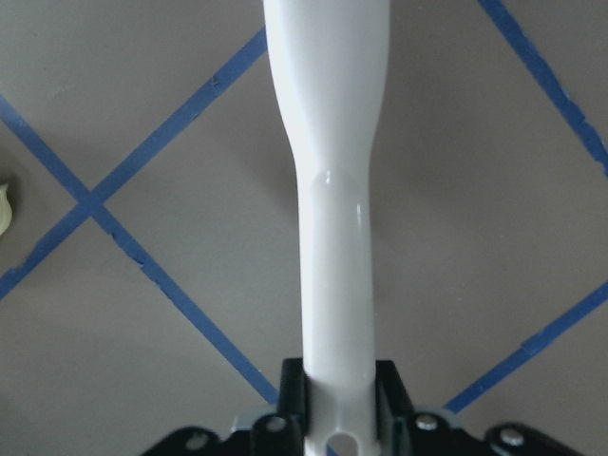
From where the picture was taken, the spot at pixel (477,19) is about 23 centimeters away.
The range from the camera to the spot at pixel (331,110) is 13 centimeters.
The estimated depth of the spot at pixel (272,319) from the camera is 26 centimeters.
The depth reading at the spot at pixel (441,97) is 24 centimeters.
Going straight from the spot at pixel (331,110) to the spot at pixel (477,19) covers 15 centimeters.
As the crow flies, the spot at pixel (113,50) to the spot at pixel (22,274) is 14 centimeters.
